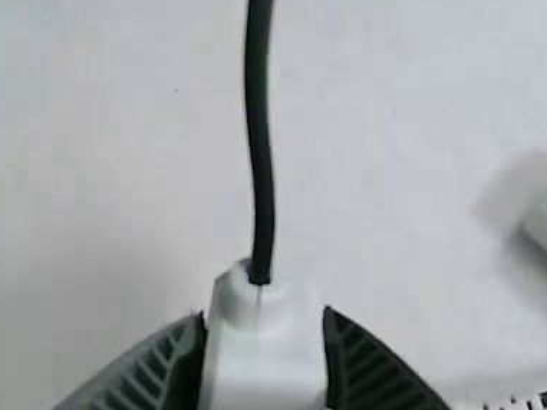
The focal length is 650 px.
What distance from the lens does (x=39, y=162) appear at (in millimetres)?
214

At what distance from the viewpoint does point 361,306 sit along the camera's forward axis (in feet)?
0.635

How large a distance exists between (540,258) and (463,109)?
0.051 metres

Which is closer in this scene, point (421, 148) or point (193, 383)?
point (193, 383)

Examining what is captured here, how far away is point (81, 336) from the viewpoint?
199 millimetres

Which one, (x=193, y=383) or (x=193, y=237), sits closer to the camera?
(x=193, y=383)

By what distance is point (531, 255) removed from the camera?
193 millimetres

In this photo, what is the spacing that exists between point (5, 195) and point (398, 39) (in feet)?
0.455

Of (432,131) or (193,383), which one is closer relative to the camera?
(193,383)

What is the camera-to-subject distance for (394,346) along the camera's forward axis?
0.623 feet

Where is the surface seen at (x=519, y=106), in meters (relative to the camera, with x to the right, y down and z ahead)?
(0.076, -0.030, 0.204)

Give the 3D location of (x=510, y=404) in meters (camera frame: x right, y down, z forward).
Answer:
(0.066, 0.056, 0.183)

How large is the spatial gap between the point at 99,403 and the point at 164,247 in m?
0.107

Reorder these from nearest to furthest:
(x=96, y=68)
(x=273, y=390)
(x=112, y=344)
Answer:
(x=273, y=390), (x=112, y=344), (x=96, y=68)

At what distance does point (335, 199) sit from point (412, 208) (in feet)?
0.078

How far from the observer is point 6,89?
22.2 centimetres

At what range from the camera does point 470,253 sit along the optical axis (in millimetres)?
195

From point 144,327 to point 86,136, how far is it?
67 mm

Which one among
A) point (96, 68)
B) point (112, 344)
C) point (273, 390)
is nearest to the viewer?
point (273, 390)

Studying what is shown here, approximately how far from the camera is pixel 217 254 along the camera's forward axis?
20.1cm

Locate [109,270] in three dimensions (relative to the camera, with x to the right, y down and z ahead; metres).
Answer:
(-0.052, 0.021, 0.203)

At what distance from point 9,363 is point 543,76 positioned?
0.618ft

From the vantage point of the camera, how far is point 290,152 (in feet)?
0.679
